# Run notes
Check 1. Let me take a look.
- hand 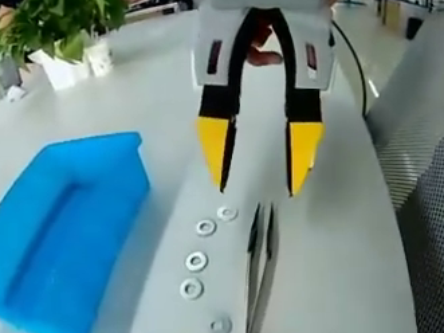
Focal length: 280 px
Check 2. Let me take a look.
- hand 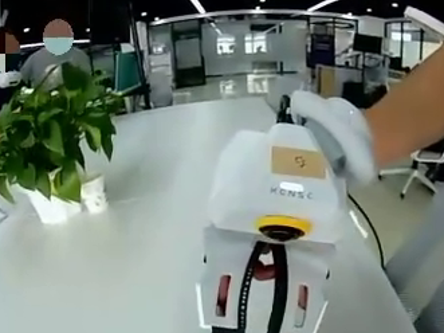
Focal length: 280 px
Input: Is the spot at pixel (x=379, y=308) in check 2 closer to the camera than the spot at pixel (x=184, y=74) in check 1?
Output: yep
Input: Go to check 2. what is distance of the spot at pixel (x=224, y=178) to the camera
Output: about 14.0 centimeters
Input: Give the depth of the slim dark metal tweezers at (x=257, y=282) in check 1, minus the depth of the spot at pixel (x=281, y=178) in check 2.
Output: 4.0 centimeters
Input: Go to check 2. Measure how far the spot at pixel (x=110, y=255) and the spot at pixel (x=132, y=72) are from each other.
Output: about 141.6 centimeters
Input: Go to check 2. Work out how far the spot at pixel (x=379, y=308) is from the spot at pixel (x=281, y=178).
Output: about 29.1 centimeters
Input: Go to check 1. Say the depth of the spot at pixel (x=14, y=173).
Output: about 33.1 centimeters
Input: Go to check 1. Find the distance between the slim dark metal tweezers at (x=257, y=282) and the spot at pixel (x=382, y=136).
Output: about 23.6 centimeters
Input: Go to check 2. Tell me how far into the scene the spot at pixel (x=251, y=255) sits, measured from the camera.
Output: about 17.1 centimeters
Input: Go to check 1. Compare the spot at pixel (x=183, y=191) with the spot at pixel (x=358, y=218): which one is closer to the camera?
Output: the spot at pixel (x=358, y=218)
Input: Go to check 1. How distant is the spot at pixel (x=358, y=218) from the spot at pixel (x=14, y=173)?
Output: about 42.9 centimeters
